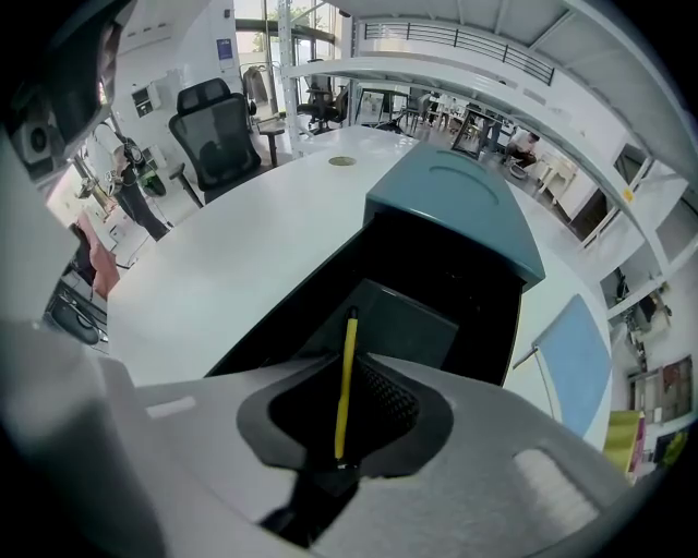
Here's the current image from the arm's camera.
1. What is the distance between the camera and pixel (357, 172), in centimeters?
I'd estimate 29.1 cm.
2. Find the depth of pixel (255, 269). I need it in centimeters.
Approximately 16.6 cm.
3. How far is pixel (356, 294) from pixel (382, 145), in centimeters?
Close to 86.0 cm.
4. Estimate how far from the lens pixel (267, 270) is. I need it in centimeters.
Estimated at 16.6 cm.
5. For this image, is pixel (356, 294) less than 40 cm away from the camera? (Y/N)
Y
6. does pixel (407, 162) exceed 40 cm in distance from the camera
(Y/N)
N
